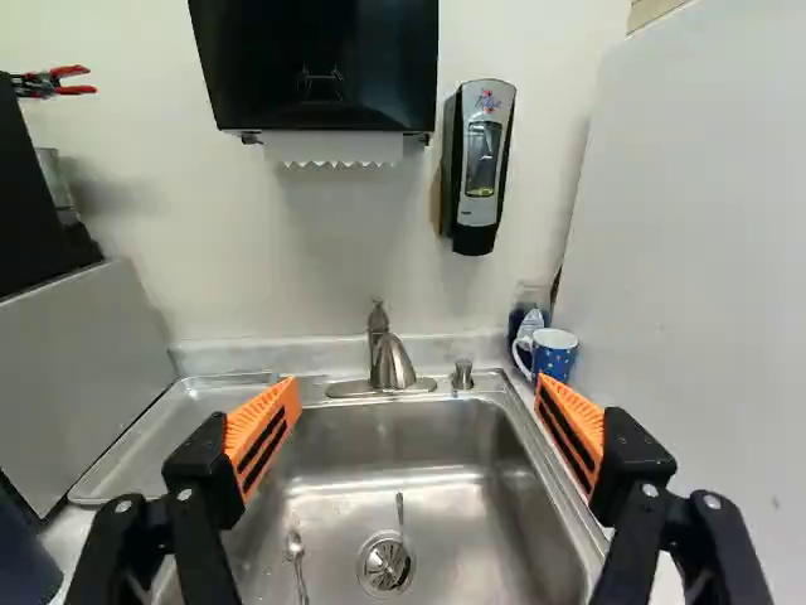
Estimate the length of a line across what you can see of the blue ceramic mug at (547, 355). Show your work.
Actual span ≈ 13.8 cm
Edges: (514, 357), (576, 354)
Span in the image = √((576 - 514)² + (357 - 354)²) = 62 px
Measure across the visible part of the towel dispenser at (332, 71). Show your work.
Actual span ≈ 28.8 cm
Edges: (203, 71), (436, 71)
Span in the image = 436 - 203 = 233 px
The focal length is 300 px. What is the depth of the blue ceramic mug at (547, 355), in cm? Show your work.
Depth = focal length · actual span / span in the image = 300 · 13.8 / 62 = 66.8 cm
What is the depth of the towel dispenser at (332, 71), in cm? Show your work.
Depth = focal length · actual span / span in the image = 300 · 28.8 / 233 = 37.1 cm
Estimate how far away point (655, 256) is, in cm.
43.6
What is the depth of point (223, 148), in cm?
57.7
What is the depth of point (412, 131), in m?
0.42
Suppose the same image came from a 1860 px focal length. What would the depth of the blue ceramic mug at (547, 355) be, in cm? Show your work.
Depth = focal length · actual span / span in the image = 1860 · 13.8 / 62 = 414.0 cm
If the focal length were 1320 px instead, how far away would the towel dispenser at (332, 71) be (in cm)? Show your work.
Depth = focal length · actual span / span in the image = 1320 · 28.8 / 233 = 163.2 cm
